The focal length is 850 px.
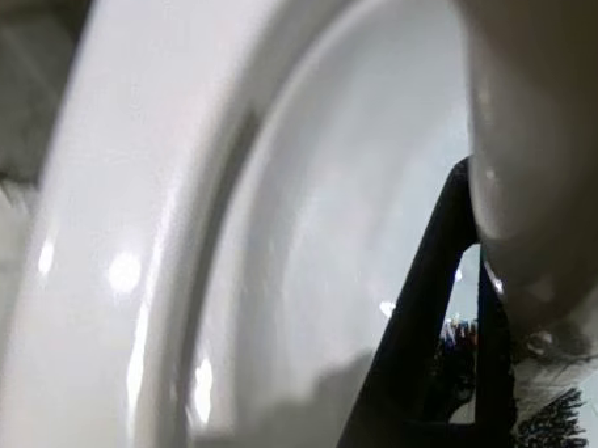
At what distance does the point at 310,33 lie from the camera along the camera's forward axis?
0.322 metres

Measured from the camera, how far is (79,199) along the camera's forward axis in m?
0.279

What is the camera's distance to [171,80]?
28.7cm

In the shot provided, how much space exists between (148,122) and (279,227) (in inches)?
3.11

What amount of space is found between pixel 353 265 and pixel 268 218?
0.214 ft

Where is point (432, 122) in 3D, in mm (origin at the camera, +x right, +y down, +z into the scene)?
(65, -49, 408)

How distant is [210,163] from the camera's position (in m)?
0.288

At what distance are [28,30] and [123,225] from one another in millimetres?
228

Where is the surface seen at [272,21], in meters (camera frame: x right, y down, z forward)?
(-0.008, -0.068, 0.294)

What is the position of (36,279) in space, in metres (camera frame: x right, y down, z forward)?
(-0.075, 0.016, 0.273)

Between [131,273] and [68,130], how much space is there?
2.00 inches

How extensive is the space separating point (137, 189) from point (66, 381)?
6.0 centimetres

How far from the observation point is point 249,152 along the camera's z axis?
322mm

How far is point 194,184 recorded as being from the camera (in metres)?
0.283

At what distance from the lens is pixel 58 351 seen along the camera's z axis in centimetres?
26.7

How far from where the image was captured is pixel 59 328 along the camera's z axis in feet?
0.882

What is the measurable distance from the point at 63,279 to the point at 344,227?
0.459ft

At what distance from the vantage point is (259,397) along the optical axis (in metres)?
0.331
